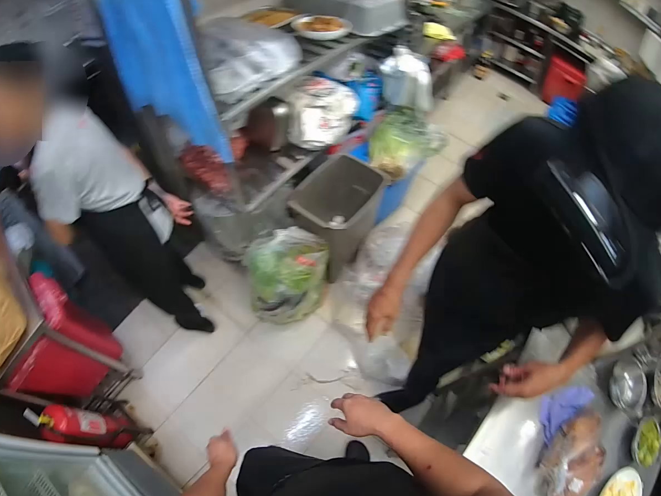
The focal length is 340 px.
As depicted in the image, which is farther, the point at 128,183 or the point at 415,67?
the point at 415,67

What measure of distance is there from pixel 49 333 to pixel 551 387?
143.0 centimetres

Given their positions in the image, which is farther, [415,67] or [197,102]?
[415,67]

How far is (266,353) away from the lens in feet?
5.023

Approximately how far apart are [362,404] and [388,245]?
0.935 meters

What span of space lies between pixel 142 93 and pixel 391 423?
3.991ft

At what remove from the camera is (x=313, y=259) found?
1.394 meters

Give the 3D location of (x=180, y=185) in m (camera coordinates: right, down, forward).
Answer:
(-0.657, -0.288, 1.394)

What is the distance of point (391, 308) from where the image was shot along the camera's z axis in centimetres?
75.7

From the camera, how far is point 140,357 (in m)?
1.451

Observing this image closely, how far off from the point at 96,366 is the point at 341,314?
119.4cm

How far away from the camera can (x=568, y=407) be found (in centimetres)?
64.7

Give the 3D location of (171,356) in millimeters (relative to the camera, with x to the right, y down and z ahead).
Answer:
(-779, 530, 1493)

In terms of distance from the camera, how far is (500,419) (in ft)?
2.236

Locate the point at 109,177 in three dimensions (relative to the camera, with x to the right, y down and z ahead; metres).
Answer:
(-0.539, -0.188, 0.704)

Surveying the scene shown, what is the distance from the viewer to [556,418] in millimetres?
645

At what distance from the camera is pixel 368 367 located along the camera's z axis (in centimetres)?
146.4

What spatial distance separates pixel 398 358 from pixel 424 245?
33.45 inches

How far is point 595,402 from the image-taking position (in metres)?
0.633

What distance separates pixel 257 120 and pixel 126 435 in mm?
1436
